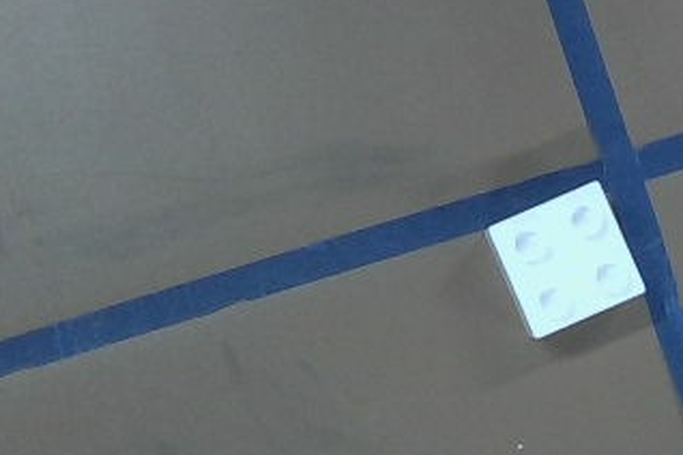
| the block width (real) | 3.1 cm. |
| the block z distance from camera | 26.0 cm. |
